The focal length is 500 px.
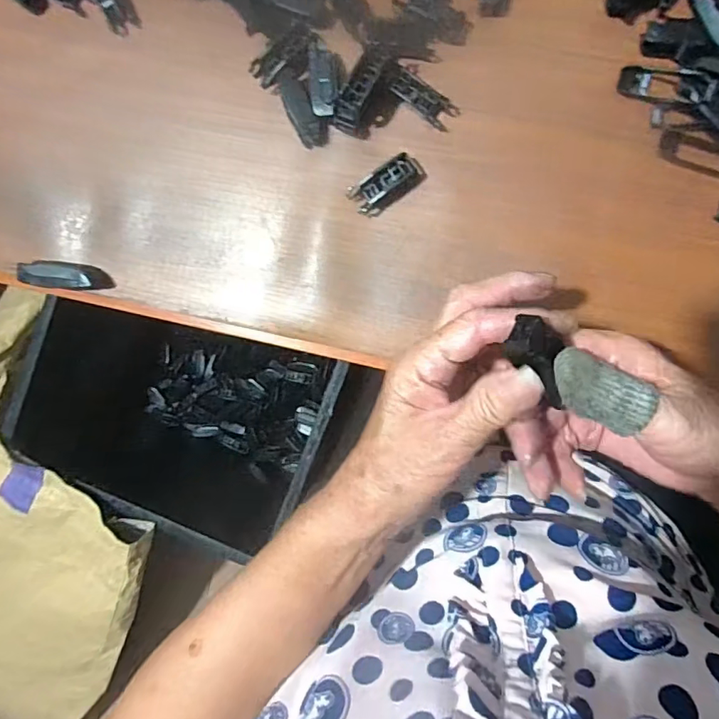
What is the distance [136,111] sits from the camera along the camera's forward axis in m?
0.361

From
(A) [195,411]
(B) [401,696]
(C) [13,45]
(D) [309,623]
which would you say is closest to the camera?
(B) [401,696]

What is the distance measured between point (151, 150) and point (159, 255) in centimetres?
7.5

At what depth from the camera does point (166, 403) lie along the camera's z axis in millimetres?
1004

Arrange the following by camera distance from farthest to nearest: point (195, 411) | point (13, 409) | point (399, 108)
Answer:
1. point (195, 411)
2. point (13, 409)
3. point (399, 108)

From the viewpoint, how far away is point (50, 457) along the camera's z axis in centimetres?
81.4

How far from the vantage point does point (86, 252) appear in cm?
37.9

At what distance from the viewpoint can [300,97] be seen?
1.066 ft

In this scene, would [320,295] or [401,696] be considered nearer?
[401,696]

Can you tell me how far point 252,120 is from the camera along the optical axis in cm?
34.5

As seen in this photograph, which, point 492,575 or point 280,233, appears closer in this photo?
point 492,575

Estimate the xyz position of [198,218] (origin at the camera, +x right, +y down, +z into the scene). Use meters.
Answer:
(-0.113, -0.102, 0.360)

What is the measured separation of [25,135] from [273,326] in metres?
0.232

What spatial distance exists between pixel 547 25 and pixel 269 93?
191 millimetres

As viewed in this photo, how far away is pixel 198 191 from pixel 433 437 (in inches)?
9.89

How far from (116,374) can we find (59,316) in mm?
157

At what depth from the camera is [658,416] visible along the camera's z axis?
0.675ft

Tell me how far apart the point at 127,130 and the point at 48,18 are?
0.098 meters

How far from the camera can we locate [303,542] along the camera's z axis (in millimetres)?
263

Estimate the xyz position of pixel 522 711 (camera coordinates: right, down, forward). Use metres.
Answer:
(0.075, 0.157, 0.237)

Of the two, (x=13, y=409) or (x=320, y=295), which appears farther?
(x=13, y=409)

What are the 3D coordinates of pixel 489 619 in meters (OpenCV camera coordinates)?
(0.074, 0.145, 0.292)

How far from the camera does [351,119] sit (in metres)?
0.316
